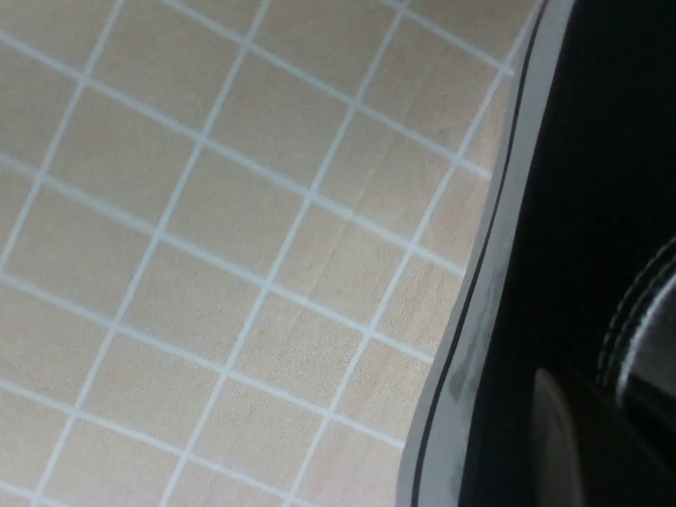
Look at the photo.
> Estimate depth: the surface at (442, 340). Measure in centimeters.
26.8 cm
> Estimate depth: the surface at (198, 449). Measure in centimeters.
25.9 cm
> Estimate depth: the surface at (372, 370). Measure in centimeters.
26.6 cm
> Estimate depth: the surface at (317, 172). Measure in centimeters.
25.3 cm
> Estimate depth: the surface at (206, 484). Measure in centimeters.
26.1 cm
